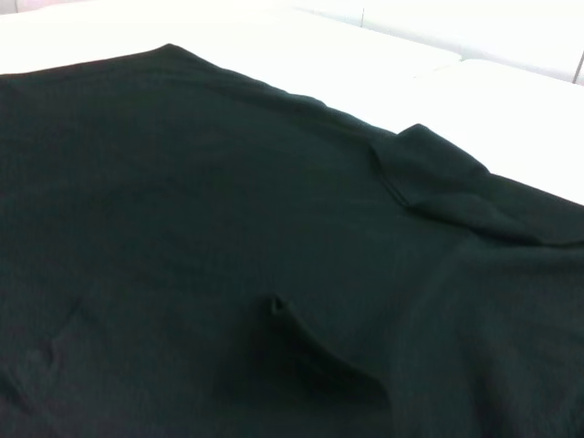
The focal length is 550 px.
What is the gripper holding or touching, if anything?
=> No gripper or held object visible
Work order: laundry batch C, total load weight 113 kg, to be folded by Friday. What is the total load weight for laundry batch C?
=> The total load weight is 113 kg.
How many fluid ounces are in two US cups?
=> 16 fluid ounces
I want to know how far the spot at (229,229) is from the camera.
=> 39.5 cm
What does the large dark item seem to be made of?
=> It seems to be made of a soft woven or knitted fabric.
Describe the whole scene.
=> A large piece of very dark fabric is spread over a bright white surface and fills most of the view. It has a few raised wrinkles, and part of its edge is folded near the upper right. The background along the top is white and very bright.
